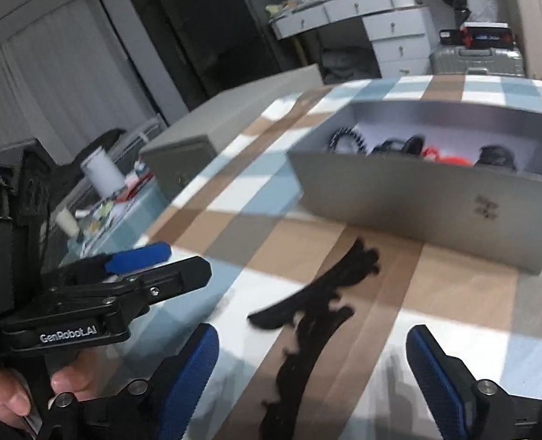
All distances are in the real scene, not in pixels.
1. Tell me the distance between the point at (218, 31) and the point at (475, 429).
About 95.2 inches.
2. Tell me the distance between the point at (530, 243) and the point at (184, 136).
About 22.6 inches.
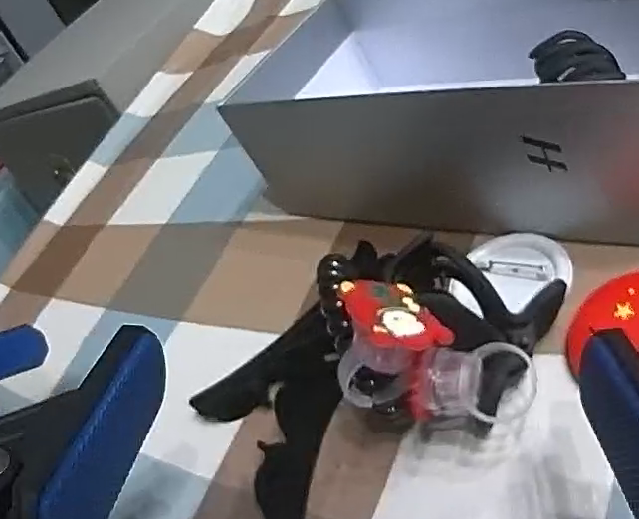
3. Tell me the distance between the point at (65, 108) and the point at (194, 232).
About 13.2 inches.
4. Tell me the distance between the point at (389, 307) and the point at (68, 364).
About 8.4 inches.
